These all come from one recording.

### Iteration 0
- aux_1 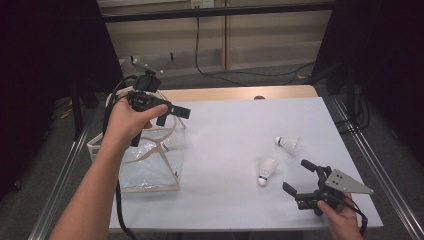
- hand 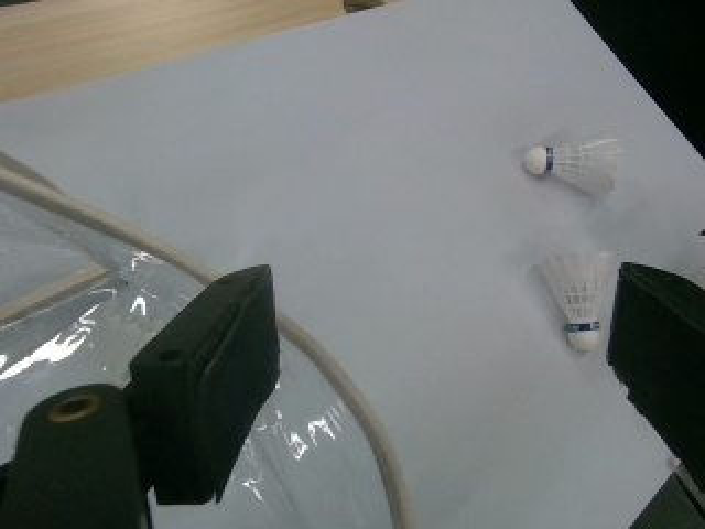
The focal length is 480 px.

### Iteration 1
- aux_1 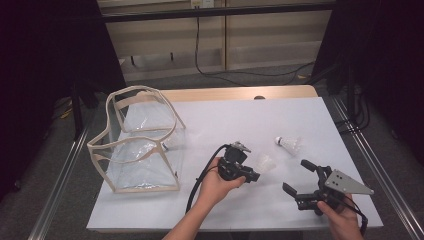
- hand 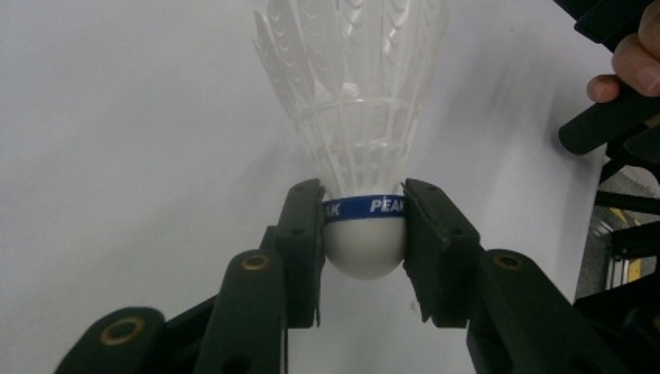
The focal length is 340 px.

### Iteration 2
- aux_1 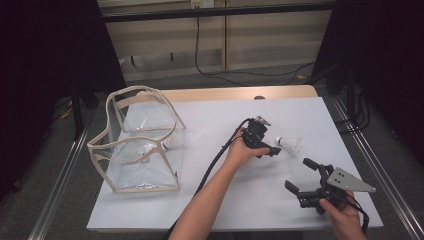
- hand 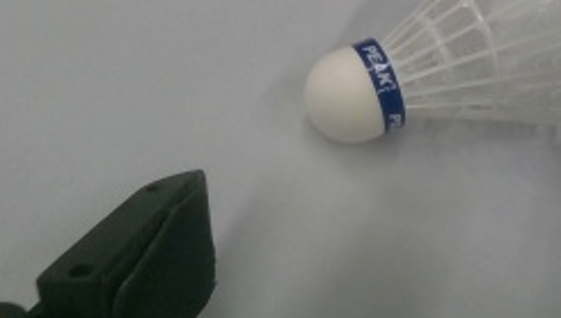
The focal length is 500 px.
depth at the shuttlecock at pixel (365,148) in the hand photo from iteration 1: 3.4 inches
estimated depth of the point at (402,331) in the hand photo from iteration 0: 14.0 inches
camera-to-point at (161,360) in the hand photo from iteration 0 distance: 2.6 inches
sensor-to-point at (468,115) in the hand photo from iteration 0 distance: 17.7 inches
